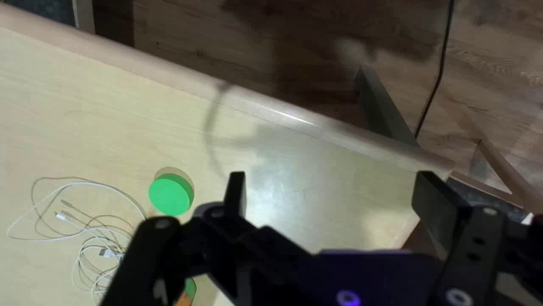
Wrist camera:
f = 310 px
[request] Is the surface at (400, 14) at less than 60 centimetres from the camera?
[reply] No.
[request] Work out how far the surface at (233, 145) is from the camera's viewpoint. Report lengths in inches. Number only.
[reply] 17.7
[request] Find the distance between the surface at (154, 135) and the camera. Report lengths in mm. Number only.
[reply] 467
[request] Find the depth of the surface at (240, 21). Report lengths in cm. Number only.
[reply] 116.3
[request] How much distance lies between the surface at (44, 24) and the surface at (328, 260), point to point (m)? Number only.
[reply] 0.504
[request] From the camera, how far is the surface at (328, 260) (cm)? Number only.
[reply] 9.3
